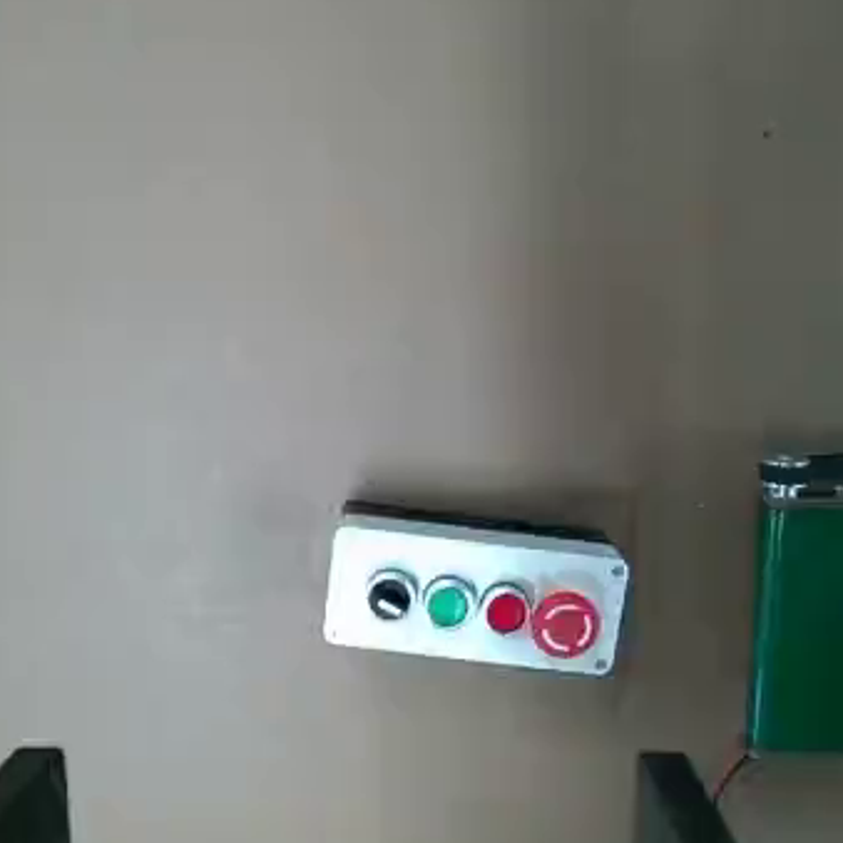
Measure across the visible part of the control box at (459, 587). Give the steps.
Physical span ~ 16.9 cm
Edge pixels: (332, 571), (623, 608)
Span in the image = sqrt((623 - 332)**2 + (608 - 571)**2) = 293 px
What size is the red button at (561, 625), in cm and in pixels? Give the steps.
Physical span ~ 3.6 cm
Edge pixels: (533, 625), (598, 625)
Span in the image = 598 - 533 = 65 px
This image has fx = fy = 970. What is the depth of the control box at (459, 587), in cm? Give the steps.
Depth = focal length * physical span / span in the image = 970 * 16.9 / 293 = 55.9 cm
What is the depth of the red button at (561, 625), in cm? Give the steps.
Depth = focal length * physical span / span in the image = 970 * 3.6 / 65 = 53.7 cm
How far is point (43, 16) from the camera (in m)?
0.559
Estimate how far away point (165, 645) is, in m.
0.629
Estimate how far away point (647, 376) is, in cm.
60.2
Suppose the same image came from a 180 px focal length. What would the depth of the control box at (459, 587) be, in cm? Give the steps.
Depth = focal length * physical span / span in the image = 180 * 16.9 / 293 = 10.4 cm
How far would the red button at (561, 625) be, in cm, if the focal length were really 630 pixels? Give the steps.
Depth = focal length * physical span / span in the image = 630 * 3.6 / 65 = 34.9 cm
